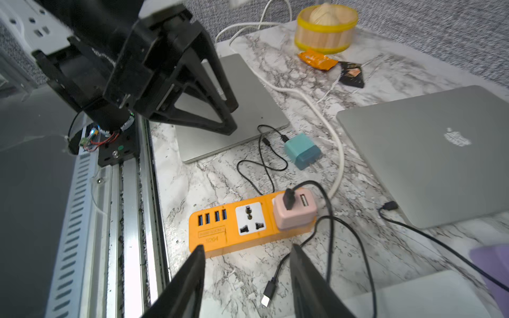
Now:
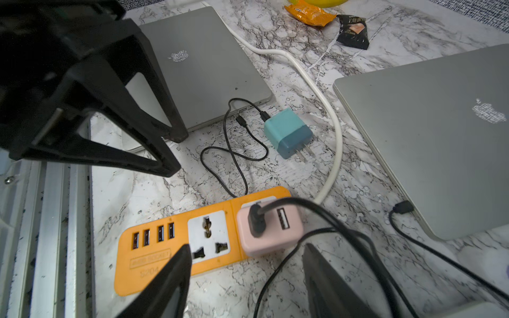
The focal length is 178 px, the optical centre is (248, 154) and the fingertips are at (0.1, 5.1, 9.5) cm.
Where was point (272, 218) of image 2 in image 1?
[297, 199]
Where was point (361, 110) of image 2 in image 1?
[359, 134]
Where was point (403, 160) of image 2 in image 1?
[390, 172]
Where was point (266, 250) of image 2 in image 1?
[294, 219]
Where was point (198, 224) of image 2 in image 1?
[242, 211]
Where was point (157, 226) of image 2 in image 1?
[214, 211]
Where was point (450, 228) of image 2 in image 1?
[425, 221]
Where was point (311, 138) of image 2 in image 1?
[320, 155]
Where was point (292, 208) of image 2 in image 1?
[309, 194]
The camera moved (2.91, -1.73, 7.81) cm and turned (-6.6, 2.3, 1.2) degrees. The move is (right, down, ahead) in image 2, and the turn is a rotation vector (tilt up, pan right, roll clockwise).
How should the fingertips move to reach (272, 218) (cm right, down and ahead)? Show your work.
Match in image 1: (297, 199)
Lens distortion: small
Corrected for the turn = (297, 199) rotated by (6.6, -2.3, -1.2) degrees = (289, 176)
Shift in y = 176 - 218 = -42 px
Pixels from centre = 176 - 154 = 22 px
Depth = (focal length * move down - pixels from centre * move ahead) / shift = (178 * (-1.73) - 22 * 7.81) / (-42) = (-307.94 - 171.82) / (-42) = -479.76 / (-42) = 11.4 cm
Right of the camera ≈ 1.5 cm
Down from the camera ≈ 3.8 cm
Offset = (right, down, depth) - fingertips = (1.5, 3.8, 11.4) - (0.1, 5.1, 9.5) = (1.4, -1.3, 1.9) cm
Would the fingertips close on that exact spot? no
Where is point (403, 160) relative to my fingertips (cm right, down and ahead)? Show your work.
Match in image 1: (390, 172)
Lens distortion: small
Corrected for the turn = (390, 172) rotated by (6.6, -2.3, -1.2) degrees = (378, 148)
Shift in x = 378 - 403 = -25 px
Pixels from centre = 378 - 248 = 130 px
Depth = (focal length * move right - pixels from centre * move ahead) / shift = (178 * 2.91 - 130 * 7.81) / (-25) = (517.98 - 1015.3) / (-25) = -497.32 / (-25) = 19.9 cm
Right of the camera = (x - centre x) * depth / focal length = (403 - 248) * 19.9 / 178 = 17.3 cm
Down from the camera = (y - centre y) * depth / focal length = (160 - 154) * 19.9 / 178 = 0.7 cm
Offset = (right, down, depth) - fingertips = (17.3, 0.7, 19.9) - (0.1, 5.1, 9.5) = (17.2, -4.4, 10.4) cm
Would the fingertips close on that exact spot? no
